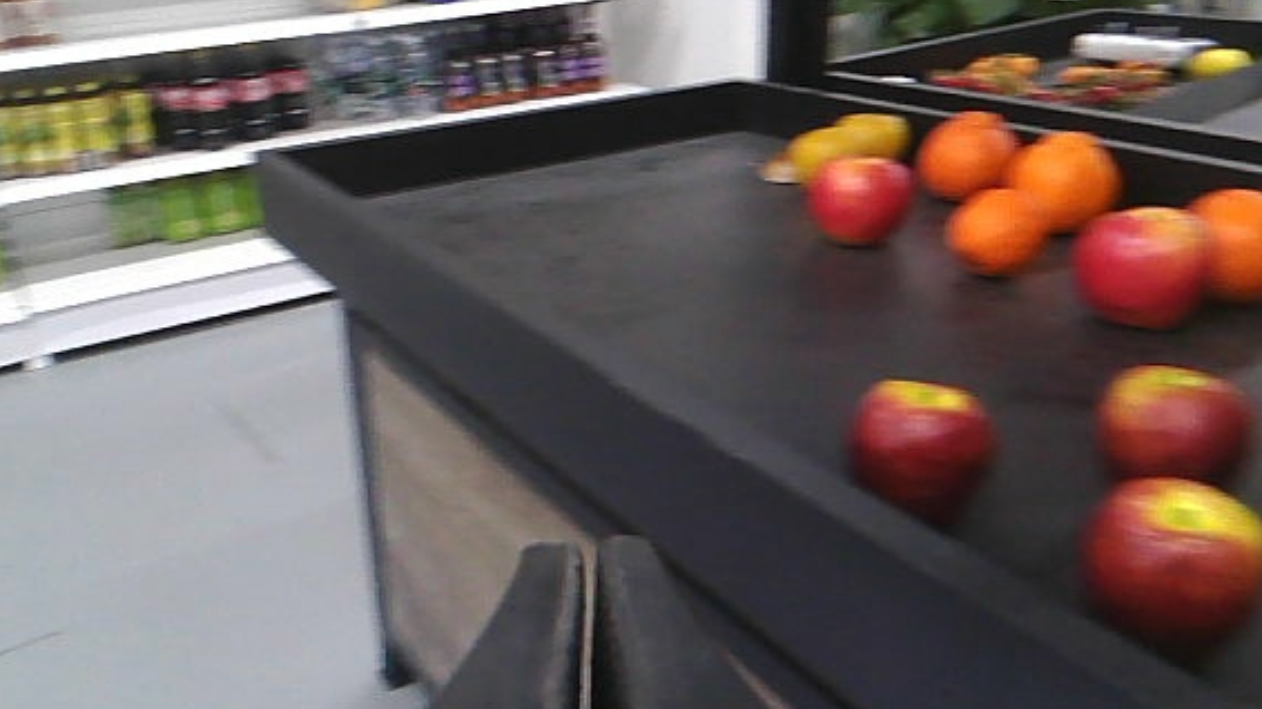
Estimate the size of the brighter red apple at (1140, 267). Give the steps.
Actual size ~ 8.9 cm
Opposite edges: (1140, 208), (1140, 326)
Apparent size = 326 - 208 = 118 px
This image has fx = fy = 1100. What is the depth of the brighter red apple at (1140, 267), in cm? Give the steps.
Distance from the camera = focal length * actual size / apparent size = 1100 * 8.9 / 118 = 83.0 cm
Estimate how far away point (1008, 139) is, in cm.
118.6
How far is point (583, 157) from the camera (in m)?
1.493
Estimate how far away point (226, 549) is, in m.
1.906
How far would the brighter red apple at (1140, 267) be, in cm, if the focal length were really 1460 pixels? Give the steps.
Distance from the camera = focal length * actual size / apparent size = 1460 * 8.9 / 118 = 110.1 cm
